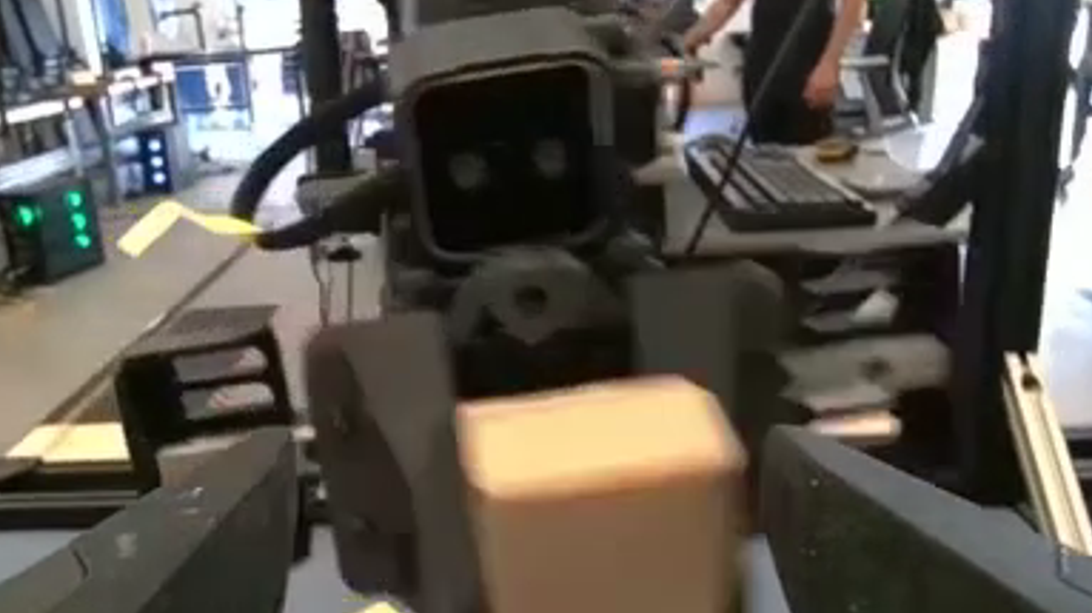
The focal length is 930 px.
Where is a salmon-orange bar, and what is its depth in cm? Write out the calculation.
Pixel: (600, 460)
Edge pixels: (485, 594), (730, 558)
Size in pixels = √((730 − 485)² + (594 − 558)²) = 248 px
Physical size ≈ 3.0 cm
Depth = focal length × physical size / size in pixels = 930 × 3.0 / 248 = 11.2 cm
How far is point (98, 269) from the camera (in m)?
4.805
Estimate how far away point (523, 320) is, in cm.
20.0
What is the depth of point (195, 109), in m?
5.393
